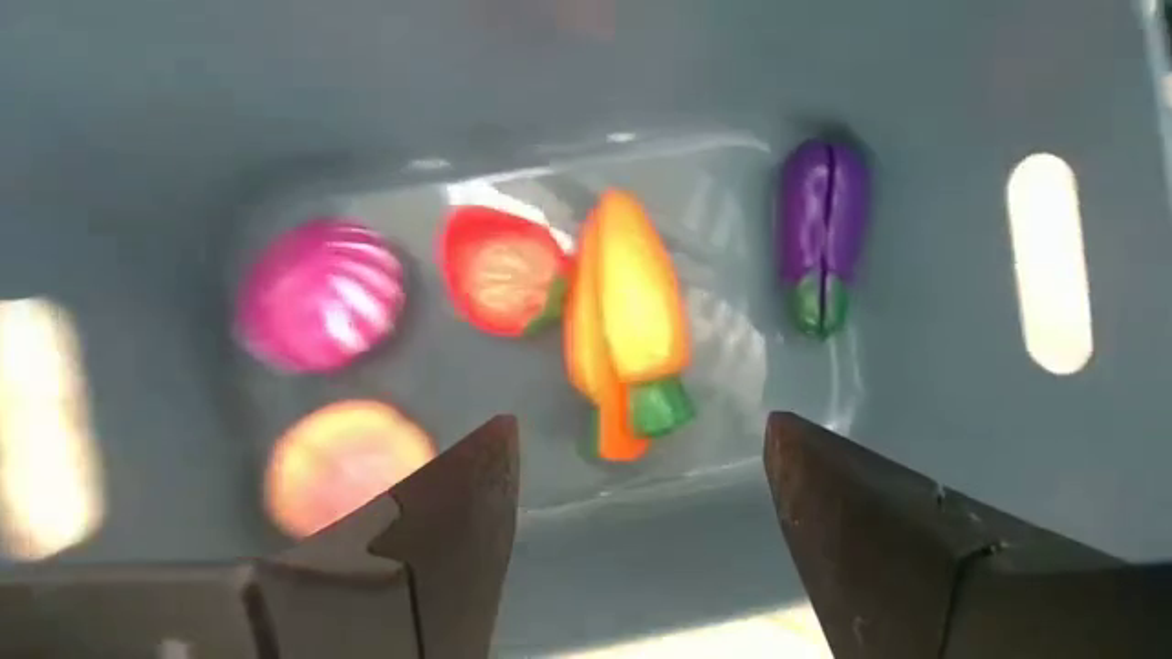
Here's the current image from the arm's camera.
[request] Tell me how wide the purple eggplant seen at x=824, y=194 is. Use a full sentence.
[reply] Side to side, the width of the purple eggplant seen at x=824, y=194 is about 0.032 metres.
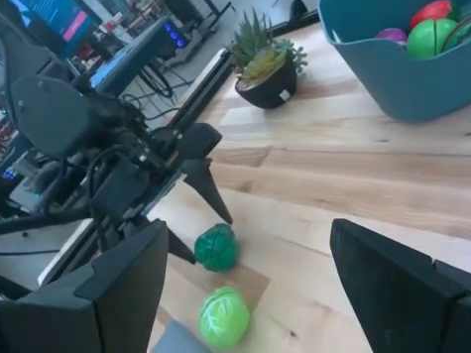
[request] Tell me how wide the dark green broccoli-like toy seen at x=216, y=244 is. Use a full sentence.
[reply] Side to side, the width of the dark green broccoli-like toy seen at x=216, y=244 is about 0.048 metres.
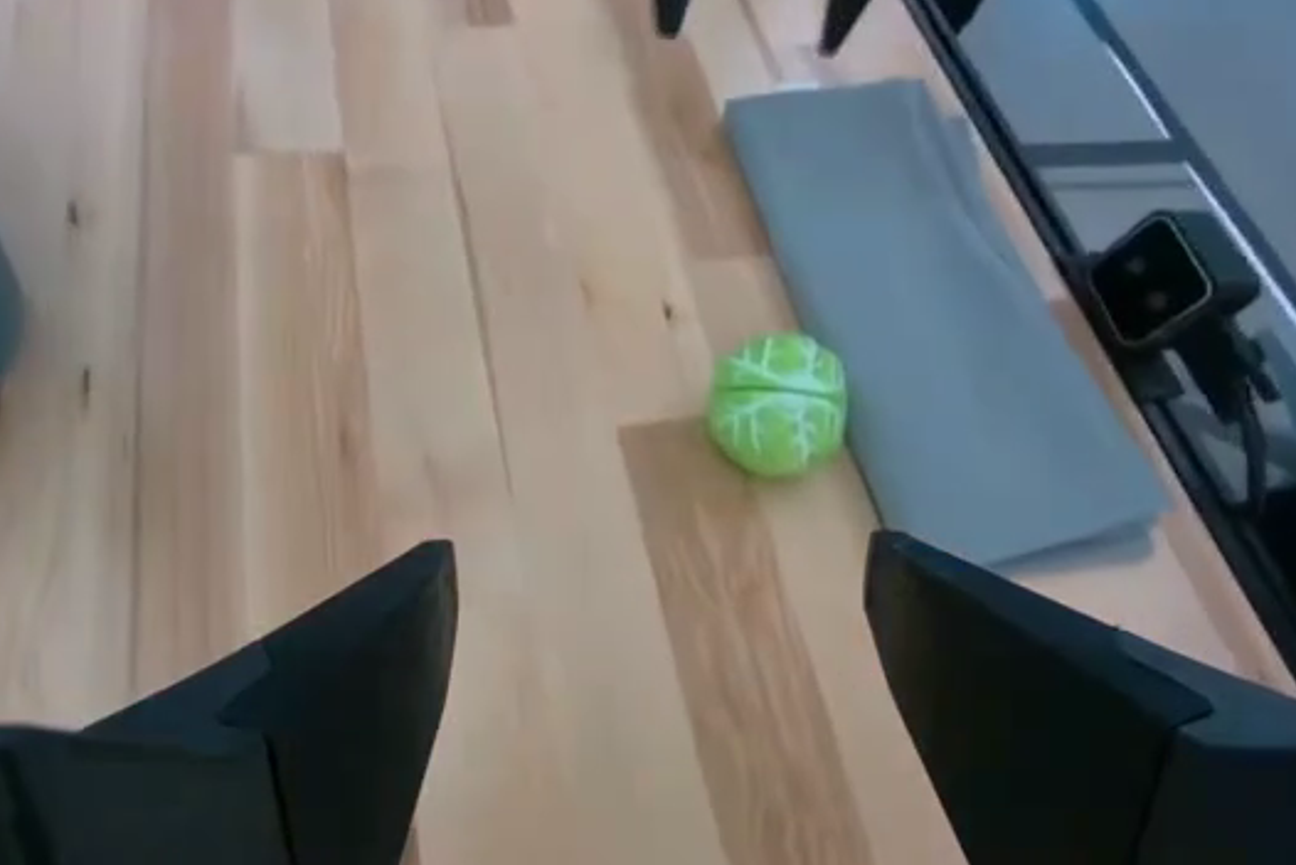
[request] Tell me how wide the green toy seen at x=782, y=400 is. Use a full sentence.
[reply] Side to side, the width of the green toy seen at x=782, y=400 is about 0.047 metres.
